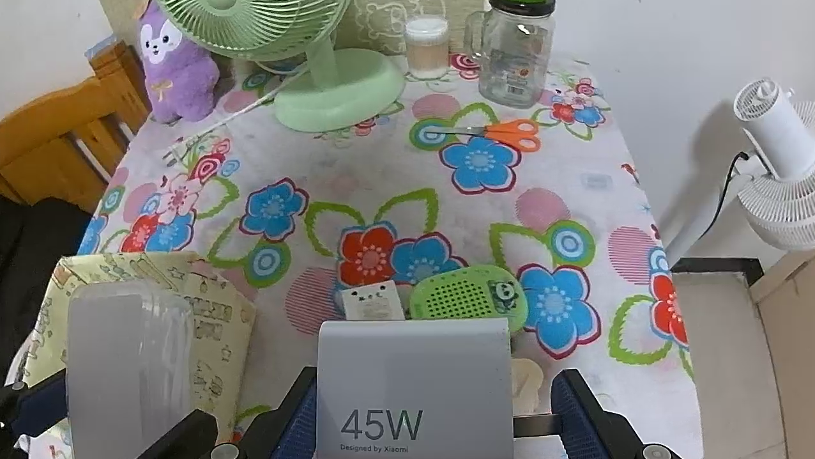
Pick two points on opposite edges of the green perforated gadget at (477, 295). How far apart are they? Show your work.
Real size ≈ 9.2 cm
Opposite edges: (415, 286), (527, 303)
Size in pixels = √((527 - 415)² + (303 - 286)²) = 113 px
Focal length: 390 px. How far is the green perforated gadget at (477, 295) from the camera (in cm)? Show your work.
Distance = focal length · real size / size in pixels = 390 · 9.2 / 113 = 31.8 cm
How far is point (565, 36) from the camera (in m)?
0.488
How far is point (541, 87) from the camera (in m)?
0.428
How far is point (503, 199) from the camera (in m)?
0.375
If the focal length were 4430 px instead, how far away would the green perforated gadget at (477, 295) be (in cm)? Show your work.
Distance = focal length · real size / size in pixels = 4430 · 9.2 / 113 = 360.7 cm
